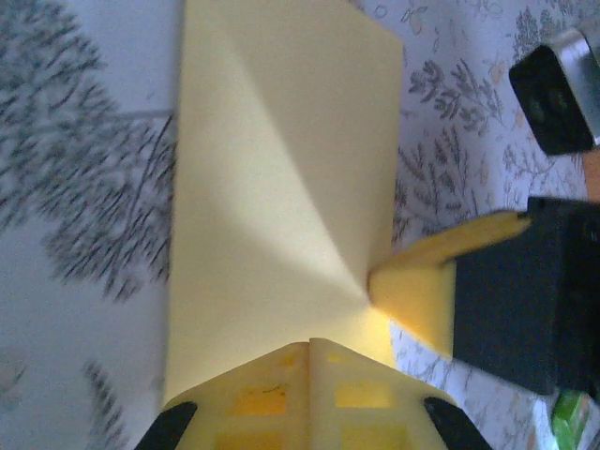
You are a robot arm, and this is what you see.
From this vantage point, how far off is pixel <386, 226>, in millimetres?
Roughly 157 millimetres from the viewpoint.
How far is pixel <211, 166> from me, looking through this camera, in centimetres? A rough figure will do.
Roughly 10 centimetres.
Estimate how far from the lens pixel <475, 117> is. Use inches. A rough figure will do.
I'd say 8 inches.
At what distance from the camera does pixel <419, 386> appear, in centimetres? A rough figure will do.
About 7 centimetres from the camera.
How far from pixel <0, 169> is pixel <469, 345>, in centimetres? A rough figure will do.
About 14 centimetres.
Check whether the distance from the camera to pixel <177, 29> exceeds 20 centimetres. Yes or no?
No.
